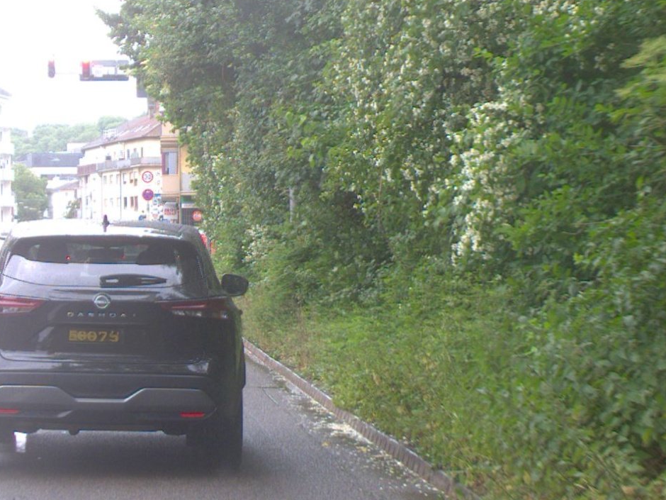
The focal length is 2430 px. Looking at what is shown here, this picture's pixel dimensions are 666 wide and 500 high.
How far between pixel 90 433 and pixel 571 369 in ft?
12.7

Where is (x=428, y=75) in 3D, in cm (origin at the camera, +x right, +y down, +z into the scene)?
(60, -110, 1549)

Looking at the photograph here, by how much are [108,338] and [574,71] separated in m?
3.16

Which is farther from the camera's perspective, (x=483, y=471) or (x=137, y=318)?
(x=137, y=318)

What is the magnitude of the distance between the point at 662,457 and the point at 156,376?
3.79 m

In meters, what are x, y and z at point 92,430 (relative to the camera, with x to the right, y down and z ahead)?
(-1.42, 1.06, 14.33)

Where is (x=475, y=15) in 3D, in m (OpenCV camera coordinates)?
(0.86, -1.40, 14.65)

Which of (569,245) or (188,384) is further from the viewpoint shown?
(188,384)

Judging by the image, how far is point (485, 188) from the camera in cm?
1407

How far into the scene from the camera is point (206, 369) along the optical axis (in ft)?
47.2

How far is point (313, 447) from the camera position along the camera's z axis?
17739 millimetres

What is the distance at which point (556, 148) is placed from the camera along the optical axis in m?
14.0

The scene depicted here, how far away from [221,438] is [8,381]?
1457 millimetres

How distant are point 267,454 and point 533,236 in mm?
4518

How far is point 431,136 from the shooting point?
54.3ft

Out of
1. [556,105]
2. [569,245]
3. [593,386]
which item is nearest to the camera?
[593,386]

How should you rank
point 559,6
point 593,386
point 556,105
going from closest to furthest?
1. point 593,386
2. point 556,105
3. point 559,6

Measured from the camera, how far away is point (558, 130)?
13930 millimetres

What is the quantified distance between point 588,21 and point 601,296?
197 cm

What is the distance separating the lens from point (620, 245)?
12.8 metres

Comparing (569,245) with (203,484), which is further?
(203,484)

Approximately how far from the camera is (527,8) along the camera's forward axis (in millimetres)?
15331

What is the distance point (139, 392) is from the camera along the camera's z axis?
47.0 feet
